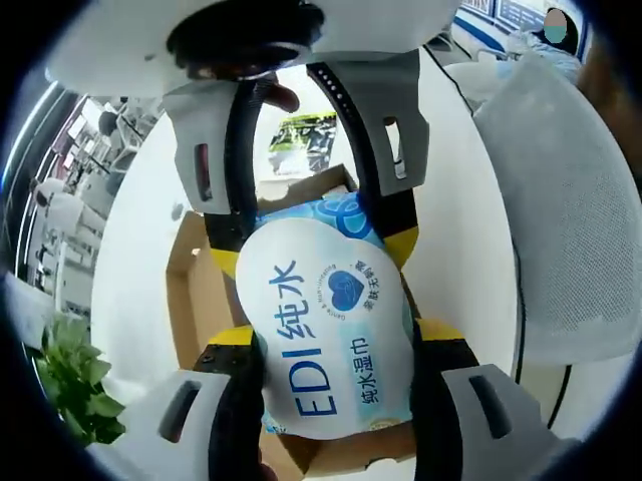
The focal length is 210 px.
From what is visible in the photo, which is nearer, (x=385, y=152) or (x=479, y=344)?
(x=385, y=152)

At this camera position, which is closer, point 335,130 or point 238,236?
point 238,236

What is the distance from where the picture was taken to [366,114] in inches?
2.59

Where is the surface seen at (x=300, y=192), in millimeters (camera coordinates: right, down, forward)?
(-31, -41, 216)

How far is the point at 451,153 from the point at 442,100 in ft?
0.530

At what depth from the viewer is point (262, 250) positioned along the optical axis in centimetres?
9.5

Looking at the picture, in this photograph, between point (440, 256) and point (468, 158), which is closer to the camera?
point (440, 256)

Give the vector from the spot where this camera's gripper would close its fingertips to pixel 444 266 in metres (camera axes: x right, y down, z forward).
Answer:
(0.144, -0.009, 0.109)

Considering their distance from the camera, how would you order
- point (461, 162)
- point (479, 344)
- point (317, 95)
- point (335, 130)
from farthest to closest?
point (317, 95) → point (335, 130) → point (461, 162) → point (479, 344)

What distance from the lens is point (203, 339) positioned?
0.222 metres

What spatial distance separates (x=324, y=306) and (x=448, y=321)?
0.204 metres

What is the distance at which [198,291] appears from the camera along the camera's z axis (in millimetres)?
237

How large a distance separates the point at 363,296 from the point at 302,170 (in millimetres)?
276

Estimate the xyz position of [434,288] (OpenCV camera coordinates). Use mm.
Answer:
(125, 67, 227)

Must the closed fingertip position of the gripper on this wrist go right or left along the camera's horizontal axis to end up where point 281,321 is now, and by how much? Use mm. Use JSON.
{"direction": "left", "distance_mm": 18}

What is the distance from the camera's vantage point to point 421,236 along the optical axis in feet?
0.828

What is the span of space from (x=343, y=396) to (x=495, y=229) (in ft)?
0.938

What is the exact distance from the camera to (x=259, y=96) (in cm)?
6.9

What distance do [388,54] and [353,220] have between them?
0.073 metres

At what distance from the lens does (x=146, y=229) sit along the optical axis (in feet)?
1.232

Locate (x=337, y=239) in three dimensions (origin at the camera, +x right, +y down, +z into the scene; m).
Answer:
(0.003, 0.003, 0.093)

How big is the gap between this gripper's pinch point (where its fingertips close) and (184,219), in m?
0.189

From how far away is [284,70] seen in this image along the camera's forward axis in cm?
50.2

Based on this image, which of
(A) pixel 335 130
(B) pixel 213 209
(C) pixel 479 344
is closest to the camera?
(B) pixel 213 209

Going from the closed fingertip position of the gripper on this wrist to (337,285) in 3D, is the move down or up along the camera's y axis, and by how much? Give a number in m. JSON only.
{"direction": "up", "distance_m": 0.029}

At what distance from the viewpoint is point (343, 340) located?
78 mm

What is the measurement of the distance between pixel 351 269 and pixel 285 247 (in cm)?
3.1
